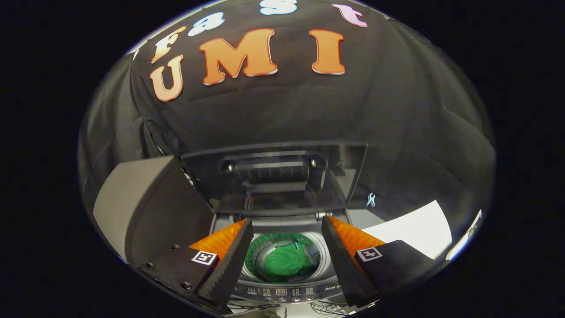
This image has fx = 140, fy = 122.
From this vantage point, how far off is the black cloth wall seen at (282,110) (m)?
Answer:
It's roughly 0.669m from the lens.
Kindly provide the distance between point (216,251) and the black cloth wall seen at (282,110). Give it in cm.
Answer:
About 70.0cm apart.
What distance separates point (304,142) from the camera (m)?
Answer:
Estimated at 0.239m.
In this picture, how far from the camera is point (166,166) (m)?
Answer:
Approximately 0.237m.
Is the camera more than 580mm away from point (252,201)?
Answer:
No.
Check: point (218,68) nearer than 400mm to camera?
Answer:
No.
